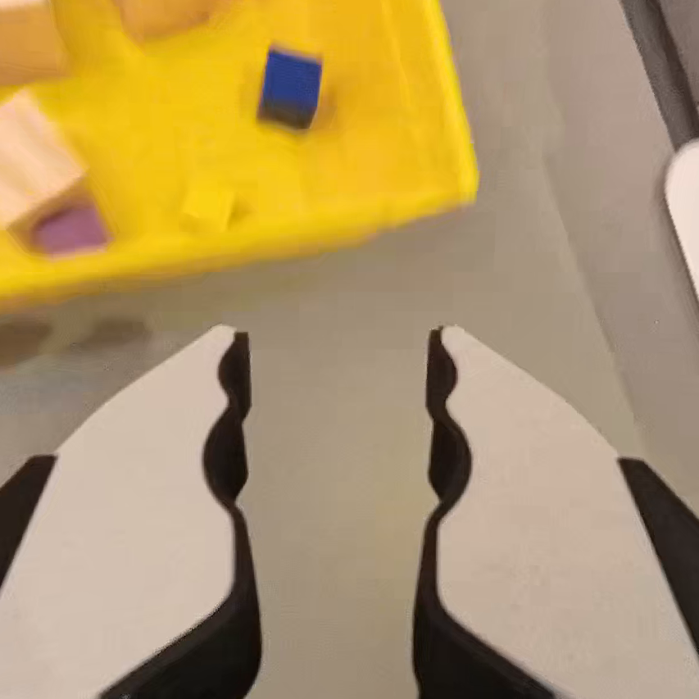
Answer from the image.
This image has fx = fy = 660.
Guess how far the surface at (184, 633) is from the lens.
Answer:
The depth is 6.7 centimetres.
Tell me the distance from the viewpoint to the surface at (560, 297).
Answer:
Close to 35.3 centimetres.
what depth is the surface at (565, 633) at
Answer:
Approximately 6.8 centimetres.
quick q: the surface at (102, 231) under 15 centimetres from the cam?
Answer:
No
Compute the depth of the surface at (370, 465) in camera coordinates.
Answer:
I'd say 31.8 centimetres.
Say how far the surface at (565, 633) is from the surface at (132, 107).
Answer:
Somewhere around 29.5 centimetres.
